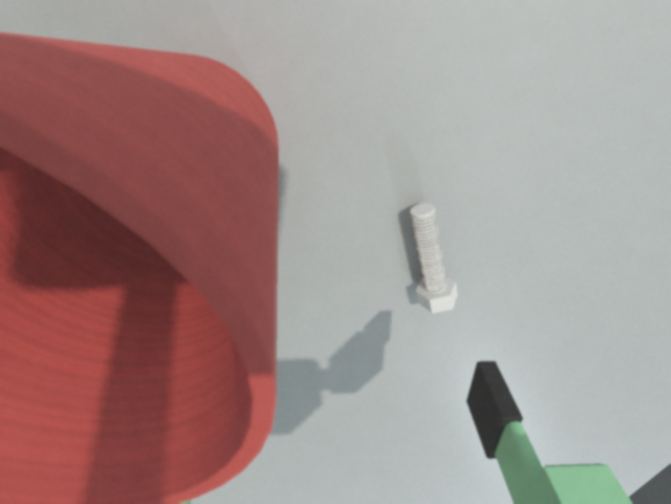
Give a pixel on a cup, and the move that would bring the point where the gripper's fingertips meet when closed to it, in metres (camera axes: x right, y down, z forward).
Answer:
[105, 301], offset (-0.066, -0.032, -0.023)

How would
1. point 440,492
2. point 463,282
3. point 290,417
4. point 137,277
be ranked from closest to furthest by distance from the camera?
1. point 137,277
2. point 463,282
3. point 290,417
4. point 440,492

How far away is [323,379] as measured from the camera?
20.7 centimetres

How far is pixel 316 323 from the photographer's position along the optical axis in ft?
0.596

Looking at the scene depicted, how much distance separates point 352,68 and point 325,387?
0.173 metres

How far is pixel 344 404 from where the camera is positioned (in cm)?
22.2

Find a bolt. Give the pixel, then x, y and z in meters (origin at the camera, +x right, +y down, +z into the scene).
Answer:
(431, 261), at (0.040, 0.004, 0.145)

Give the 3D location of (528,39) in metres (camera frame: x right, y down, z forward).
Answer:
(0.062, -0.068, 0.112)

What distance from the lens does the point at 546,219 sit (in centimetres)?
14.9

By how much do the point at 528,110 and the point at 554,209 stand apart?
0.149ft

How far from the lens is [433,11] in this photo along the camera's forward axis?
4.22 inches

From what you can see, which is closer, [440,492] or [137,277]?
[137,277]

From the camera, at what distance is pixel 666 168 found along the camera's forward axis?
137 millimetres

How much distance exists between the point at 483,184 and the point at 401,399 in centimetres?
14.5

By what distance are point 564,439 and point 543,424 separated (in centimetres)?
2.9

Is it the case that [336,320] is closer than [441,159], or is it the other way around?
[441,159]

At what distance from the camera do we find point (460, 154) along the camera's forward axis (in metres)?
0.133

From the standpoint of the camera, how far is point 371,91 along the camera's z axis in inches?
4.71

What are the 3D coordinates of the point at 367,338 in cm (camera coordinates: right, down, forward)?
(1.7, 4.7, 18.8)
